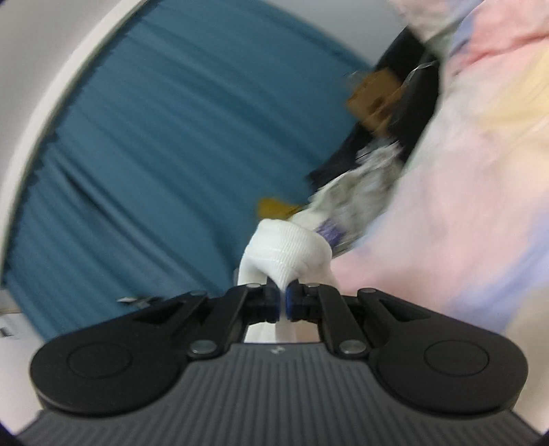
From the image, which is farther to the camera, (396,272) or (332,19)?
(332,19)

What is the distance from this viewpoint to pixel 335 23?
126.8 cm

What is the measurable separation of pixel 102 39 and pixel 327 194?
201.5 cm

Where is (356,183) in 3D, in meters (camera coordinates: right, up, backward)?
(0.292, 0.125, -0.934)

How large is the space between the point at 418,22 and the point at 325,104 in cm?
93.4

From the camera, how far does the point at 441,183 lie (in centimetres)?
30.1

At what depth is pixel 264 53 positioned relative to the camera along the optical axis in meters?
1.400

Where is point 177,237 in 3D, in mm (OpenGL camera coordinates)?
(-594, -124, -1400)

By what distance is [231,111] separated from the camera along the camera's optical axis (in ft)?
4.620

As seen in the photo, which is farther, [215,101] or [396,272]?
[215,101]

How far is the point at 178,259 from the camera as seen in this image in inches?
55.65

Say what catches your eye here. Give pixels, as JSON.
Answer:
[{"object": "white garment", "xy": [288, 250]}]

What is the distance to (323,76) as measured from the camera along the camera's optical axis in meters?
1.434

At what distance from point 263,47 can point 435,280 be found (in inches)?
65.80

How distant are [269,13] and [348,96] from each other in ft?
2.773

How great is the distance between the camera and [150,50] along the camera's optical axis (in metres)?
1.335

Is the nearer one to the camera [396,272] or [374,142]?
[396,272]

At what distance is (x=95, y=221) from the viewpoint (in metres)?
1.377
